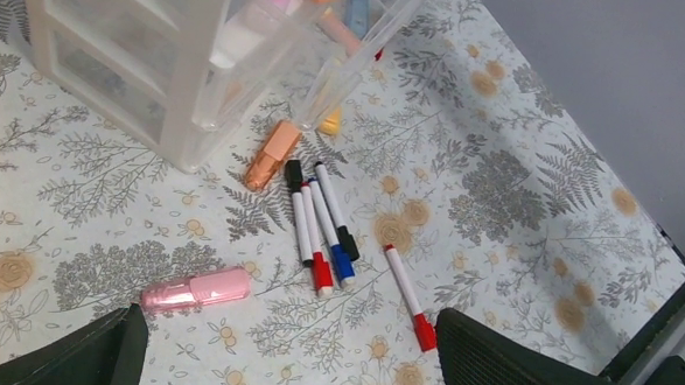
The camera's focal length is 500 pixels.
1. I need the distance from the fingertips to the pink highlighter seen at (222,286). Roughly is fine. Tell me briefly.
259 mm away.
